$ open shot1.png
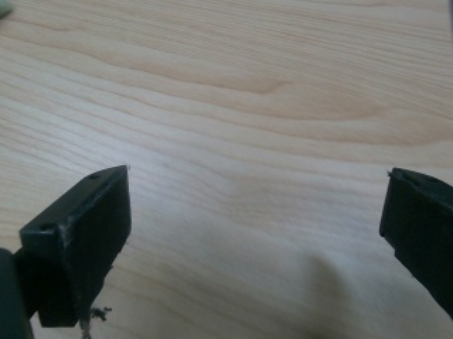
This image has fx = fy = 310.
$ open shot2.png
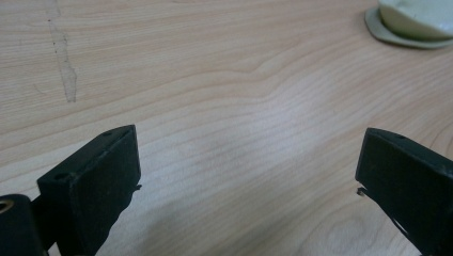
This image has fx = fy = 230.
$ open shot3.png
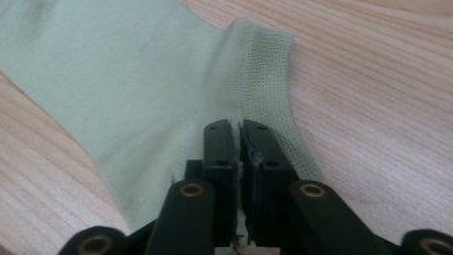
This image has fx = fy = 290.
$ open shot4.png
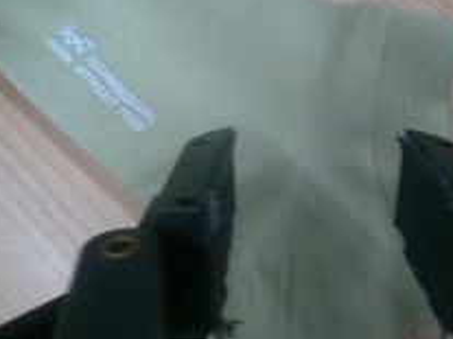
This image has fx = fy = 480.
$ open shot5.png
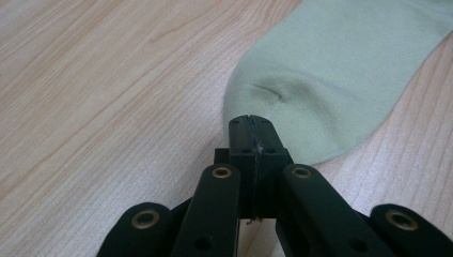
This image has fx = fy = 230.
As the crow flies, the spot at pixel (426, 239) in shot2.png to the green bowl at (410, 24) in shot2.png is 215 millimeters.
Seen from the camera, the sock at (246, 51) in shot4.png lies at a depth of 119 millimeters.
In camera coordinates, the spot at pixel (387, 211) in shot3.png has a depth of 107 millimeters.
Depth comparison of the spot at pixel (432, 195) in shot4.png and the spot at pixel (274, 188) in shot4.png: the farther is the spot at pixel (274, 188) in shot4.png.
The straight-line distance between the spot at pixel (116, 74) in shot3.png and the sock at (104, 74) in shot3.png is 7 millimeters.
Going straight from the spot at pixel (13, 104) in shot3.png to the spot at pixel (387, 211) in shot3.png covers 162 millimeters.
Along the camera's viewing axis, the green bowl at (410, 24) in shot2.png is 205 millimeters out.
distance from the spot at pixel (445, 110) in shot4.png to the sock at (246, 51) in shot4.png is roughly 50 millimeters
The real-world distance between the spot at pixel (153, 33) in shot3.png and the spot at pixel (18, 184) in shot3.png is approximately 88 millimeters.
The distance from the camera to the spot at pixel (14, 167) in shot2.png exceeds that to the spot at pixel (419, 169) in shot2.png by 54 millimeters.
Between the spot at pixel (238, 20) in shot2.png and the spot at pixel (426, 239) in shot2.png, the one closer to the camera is the spot at pixel (426, 239) in shot2.png.
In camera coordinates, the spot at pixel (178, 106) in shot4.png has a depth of 117 millimeters.
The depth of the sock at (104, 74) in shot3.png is 117 millimeters.
